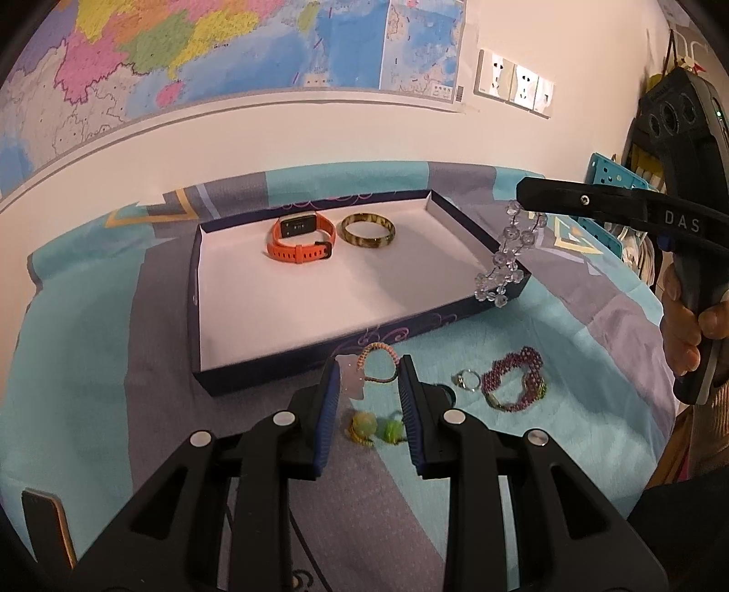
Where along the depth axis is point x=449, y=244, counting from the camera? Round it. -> 13 inches
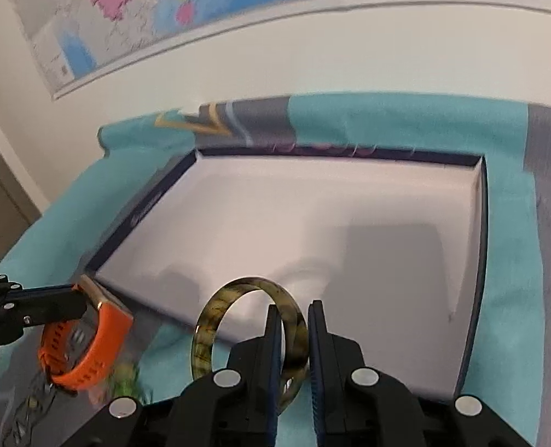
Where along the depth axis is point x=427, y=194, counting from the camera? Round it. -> 10 inches
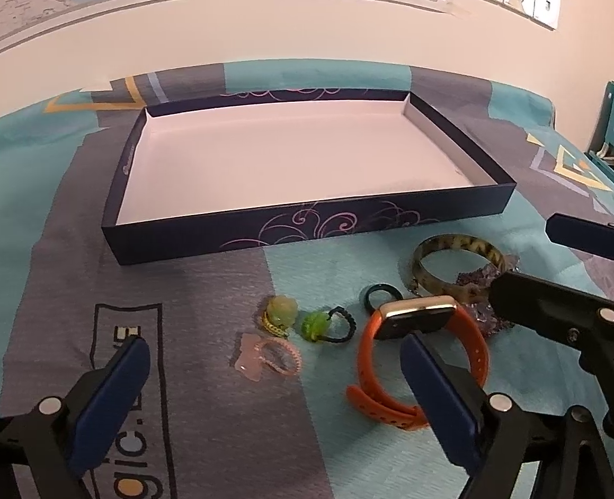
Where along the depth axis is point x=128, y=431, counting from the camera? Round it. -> 4 inches
